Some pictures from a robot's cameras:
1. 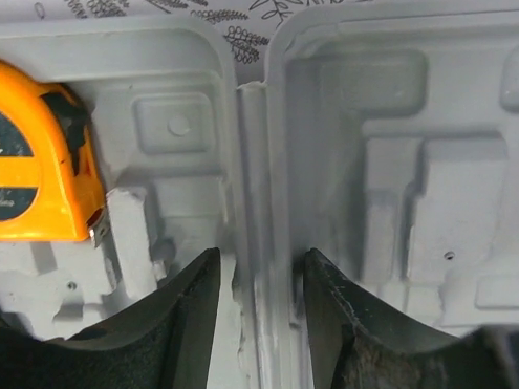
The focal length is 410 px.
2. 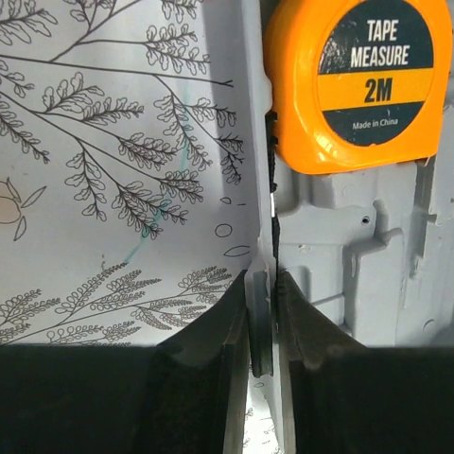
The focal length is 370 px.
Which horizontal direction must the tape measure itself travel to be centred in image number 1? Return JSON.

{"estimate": "right"}

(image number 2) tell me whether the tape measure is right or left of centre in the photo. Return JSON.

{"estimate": "right"}

